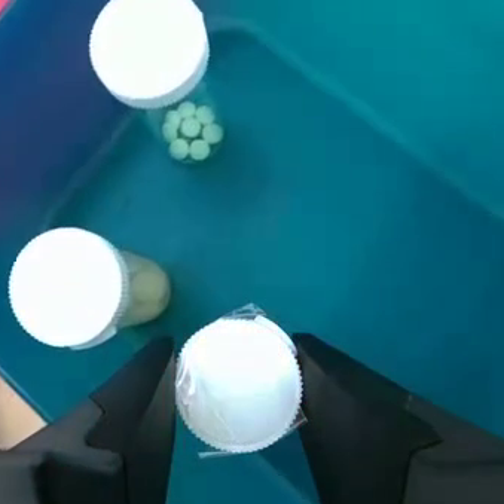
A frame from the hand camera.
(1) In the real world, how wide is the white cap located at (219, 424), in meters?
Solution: 0.025 meters
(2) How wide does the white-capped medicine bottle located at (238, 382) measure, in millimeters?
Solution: 25 millimeters
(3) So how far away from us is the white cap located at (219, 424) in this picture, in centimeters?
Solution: 9.0 centimeters
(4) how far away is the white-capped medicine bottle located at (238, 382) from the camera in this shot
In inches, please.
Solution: 3.6 inches
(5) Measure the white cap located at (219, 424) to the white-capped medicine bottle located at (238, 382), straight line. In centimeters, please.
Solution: 0.9 centimeters
